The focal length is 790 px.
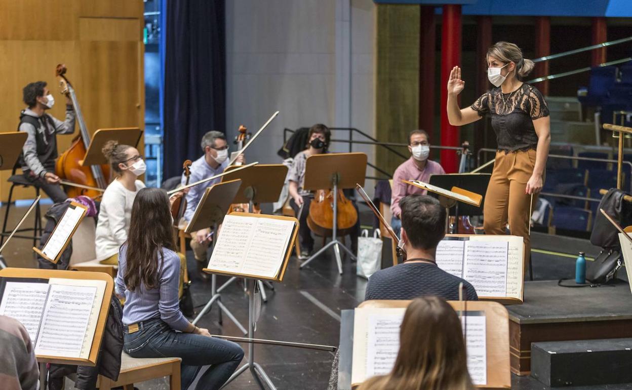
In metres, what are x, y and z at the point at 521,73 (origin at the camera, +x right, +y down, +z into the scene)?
(1.05, -0.62, 4.03)

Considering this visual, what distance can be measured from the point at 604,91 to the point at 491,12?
6.43ft

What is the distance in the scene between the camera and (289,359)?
429cm

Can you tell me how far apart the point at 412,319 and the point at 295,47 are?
7.93 meters

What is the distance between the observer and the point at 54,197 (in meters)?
6.15

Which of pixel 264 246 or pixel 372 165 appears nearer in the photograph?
pixel 264 246

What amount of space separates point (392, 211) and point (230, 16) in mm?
4454

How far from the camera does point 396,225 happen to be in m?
5.82

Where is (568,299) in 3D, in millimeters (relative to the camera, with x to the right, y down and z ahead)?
(1359, 559, 4246)

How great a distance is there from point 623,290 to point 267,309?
221cm

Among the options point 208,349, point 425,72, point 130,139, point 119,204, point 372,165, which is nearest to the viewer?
point 208,349

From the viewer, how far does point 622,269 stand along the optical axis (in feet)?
18.8

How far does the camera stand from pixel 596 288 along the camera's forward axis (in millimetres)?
4523

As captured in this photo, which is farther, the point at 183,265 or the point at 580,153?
the point at 580,153

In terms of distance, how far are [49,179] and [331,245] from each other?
222 centimetres

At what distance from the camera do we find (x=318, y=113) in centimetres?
955

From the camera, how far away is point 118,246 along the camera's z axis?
185 inches

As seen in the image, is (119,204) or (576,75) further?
(576,75)

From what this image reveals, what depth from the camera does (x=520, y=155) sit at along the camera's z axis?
13.4 ft

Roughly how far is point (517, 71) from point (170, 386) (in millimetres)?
2294

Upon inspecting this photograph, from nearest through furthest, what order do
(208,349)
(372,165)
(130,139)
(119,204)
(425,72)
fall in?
(208,349) < (119,204) < (130,139) < (372,165) < (425,72)

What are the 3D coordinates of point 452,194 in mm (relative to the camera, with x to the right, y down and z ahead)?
(668, -1, 3855)

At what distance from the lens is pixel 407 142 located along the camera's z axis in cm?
947
